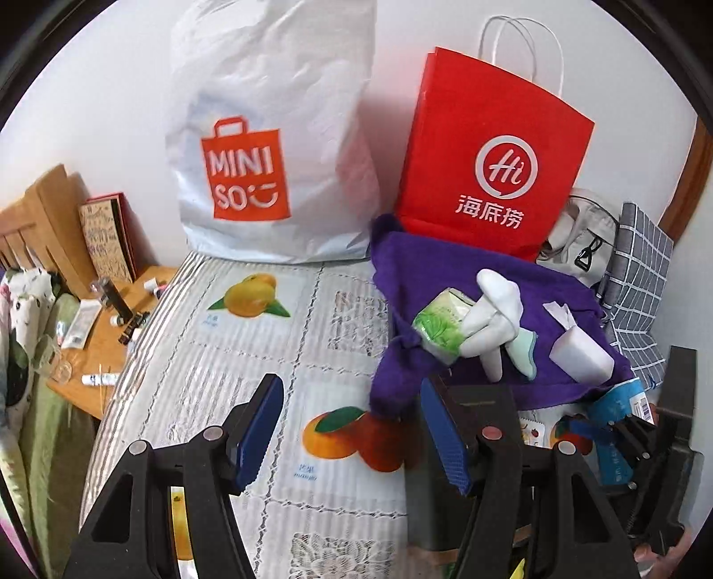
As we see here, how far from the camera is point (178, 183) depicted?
23.5cm

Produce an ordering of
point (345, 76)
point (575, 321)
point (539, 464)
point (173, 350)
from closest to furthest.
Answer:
1. point (539, 464)
2. point (345, 76)
3. point (173, 350)
4. point (575, 321)

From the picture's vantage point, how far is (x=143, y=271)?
1.697ft

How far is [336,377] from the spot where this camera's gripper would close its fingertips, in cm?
10.9

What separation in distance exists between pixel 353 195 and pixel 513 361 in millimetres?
235

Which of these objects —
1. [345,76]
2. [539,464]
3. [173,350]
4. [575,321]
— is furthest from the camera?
[575,321]

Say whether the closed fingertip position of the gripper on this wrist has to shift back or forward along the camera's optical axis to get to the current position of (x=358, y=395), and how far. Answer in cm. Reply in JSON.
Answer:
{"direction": "forward", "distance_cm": 9.7}

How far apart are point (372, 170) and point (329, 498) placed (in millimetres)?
322

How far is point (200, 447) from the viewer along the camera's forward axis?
0.065m

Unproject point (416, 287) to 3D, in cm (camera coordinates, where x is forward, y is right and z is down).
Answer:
(31.5, 7.6, -2.5)

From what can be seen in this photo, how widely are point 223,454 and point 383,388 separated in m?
0.147

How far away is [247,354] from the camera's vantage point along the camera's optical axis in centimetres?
23.8

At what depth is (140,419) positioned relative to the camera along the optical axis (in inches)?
6.91

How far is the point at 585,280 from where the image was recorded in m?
0.333

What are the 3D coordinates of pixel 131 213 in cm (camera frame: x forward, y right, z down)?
(43.0, -48.5, -21.1)

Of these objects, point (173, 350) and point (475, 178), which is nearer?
point (173, 350)

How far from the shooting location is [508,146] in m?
0.235

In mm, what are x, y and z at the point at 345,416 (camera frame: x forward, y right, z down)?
(214, -6, 88)

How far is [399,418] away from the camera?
0.701 ft

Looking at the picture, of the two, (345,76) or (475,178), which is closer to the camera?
(345,76)

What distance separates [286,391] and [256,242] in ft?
0.531

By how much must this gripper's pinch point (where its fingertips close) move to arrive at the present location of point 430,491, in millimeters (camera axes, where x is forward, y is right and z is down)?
(-3, 45, 70)

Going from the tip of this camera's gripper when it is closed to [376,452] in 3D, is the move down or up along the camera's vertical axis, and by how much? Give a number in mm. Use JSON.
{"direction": "down", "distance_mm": 79}

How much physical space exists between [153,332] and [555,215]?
519 millimetres

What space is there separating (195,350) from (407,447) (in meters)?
0.209

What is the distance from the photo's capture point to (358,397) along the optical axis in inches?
8.89
